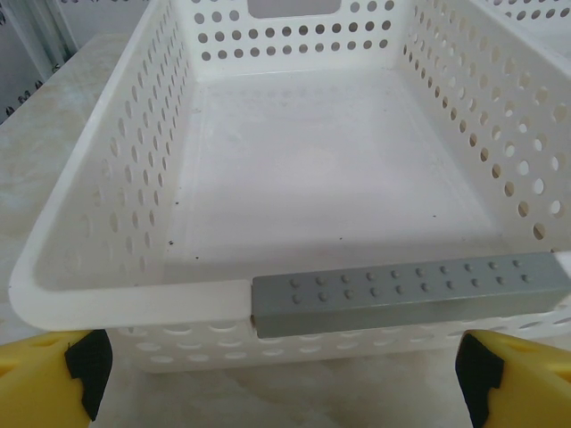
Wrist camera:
I'd like to know the distance between the point at (213, 96) and the point at (27, 196). Give it in inches. Just the number.
6.3
I'd like to know the distance between the point at (277, 168) and the point at (297, 409). Give it in inches. Just the number.
5.8
I'd like to know the distance between the point at (379, 254) and the point at (128, 341). Give it in inches. Just the number.
5.1
Of the point at (297, 409) and the point at (271, 60), which one is farther from the camera?
point at (271, 60)
Let me know the depth of the point at (128, 341). Give it in inches. Just the number.
4.5
Can you tell how far the point at (379, 254) is from the camera? Give it in inches. Just the number.
7.5
Estimate how far from the lens the point at (277, 168) is. Give it in inches. Just the number.
9.4
Of the point at (213, 96) and the point at (27, 196), which has the smaller depth?
point at (27, 196)
